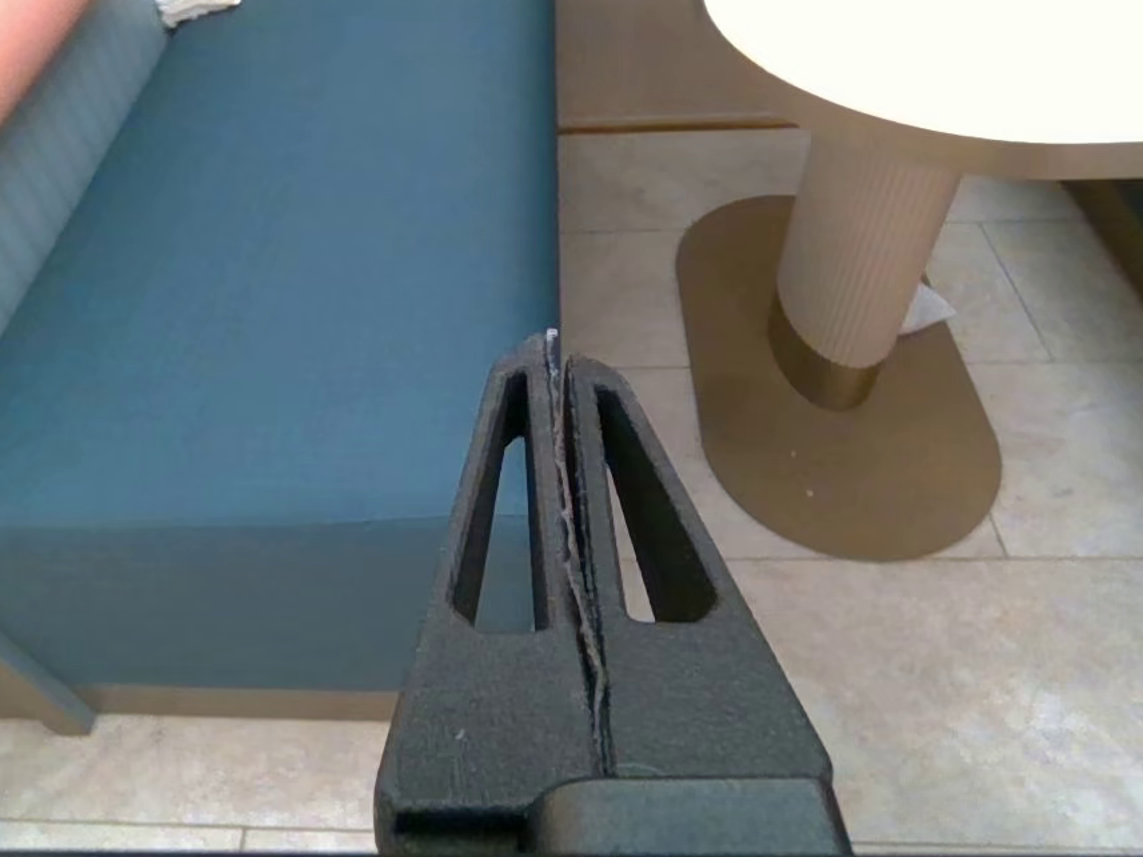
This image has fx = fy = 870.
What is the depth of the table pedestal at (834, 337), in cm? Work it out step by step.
Physical span ≈ 48.4 cm
Edges: (808, 159), (867, 558)
Apparent span = √((867 - 808)² + (558 - 159)²) = 403 px
Depth = focal length × physical span / apparent span = 870 × 48.4 / 403 = 104.5 cm
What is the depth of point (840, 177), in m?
0.968
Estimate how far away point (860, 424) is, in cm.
114.1
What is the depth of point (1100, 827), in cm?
83.2
